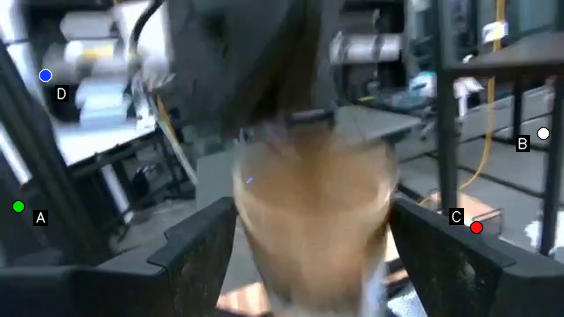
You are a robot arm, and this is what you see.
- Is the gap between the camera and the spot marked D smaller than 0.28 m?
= yep
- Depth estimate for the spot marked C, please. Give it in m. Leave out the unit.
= 1.79
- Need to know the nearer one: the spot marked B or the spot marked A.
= spot marked A
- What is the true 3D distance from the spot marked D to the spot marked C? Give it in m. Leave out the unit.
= 2.16
